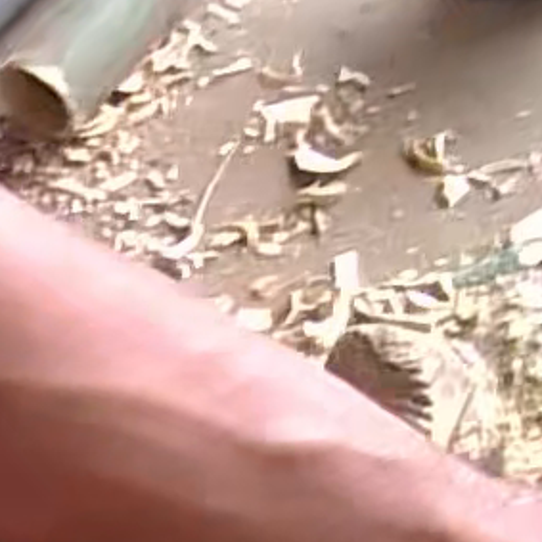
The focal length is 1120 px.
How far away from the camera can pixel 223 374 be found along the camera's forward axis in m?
0.26

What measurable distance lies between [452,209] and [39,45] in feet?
0.88

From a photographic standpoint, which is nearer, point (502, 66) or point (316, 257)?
point (316, 257)

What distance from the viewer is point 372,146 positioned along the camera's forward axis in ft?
2.18

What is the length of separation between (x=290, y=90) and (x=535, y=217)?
0.18 meters

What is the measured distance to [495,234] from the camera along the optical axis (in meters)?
0.62

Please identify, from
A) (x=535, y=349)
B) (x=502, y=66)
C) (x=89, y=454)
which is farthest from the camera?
(x=502, y=66)

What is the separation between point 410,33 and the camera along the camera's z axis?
0.72 meters

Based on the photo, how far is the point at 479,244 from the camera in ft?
2.03

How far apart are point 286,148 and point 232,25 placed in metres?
0.12

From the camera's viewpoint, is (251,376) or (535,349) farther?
(535,349)

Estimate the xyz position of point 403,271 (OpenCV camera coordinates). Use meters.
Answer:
(0.072, 0.000, 0.612)

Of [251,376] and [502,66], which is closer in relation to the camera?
[251,376]

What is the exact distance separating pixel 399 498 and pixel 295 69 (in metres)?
0.47

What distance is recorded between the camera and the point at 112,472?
0.832ft

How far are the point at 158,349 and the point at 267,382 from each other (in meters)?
0.03

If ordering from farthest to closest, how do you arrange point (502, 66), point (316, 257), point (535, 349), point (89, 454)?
point (502, 66), point (316, 257), point (535, 349), point (89, 454)

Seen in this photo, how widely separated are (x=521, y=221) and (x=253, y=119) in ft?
0.59

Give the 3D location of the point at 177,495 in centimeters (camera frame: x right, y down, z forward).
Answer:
(-2.1, 5.0, 26.0)

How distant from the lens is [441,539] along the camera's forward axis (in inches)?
11.04

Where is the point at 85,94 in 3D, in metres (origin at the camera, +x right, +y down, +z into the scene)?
(-0.112, -0.107, 0.683)

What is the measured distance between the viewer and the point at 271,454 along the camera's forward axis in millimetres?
266

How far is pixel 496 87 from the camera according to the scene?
2.234ft
